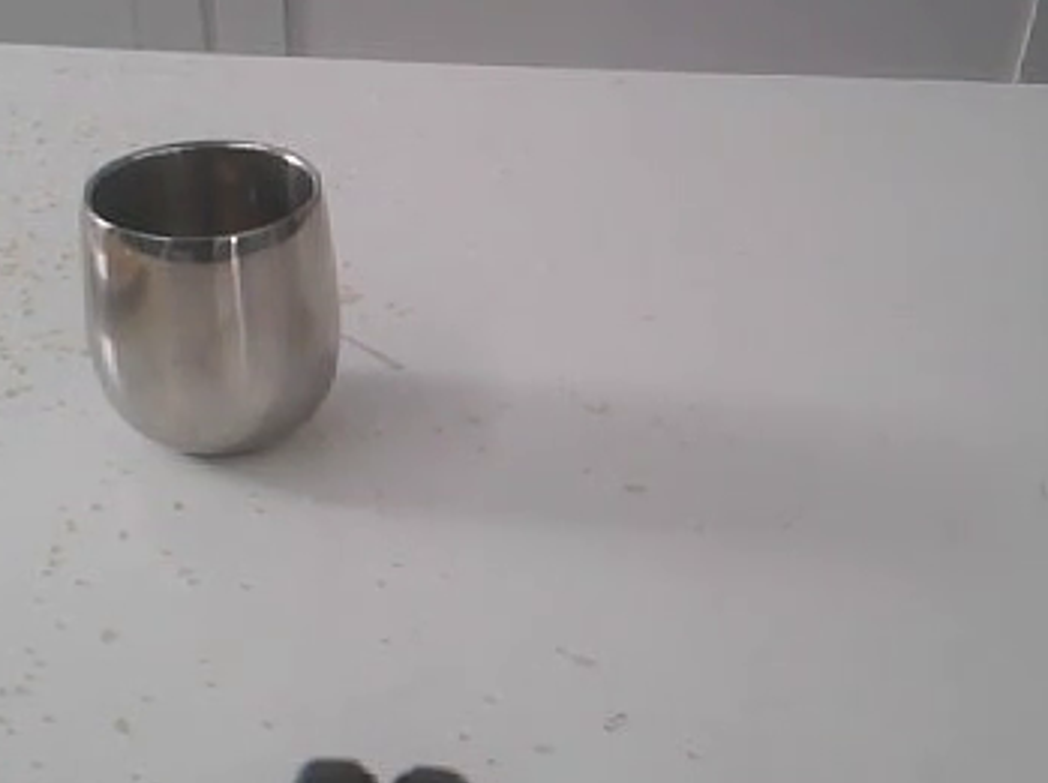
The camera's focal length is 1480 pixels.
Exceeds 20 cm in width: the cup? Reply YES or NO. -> NO
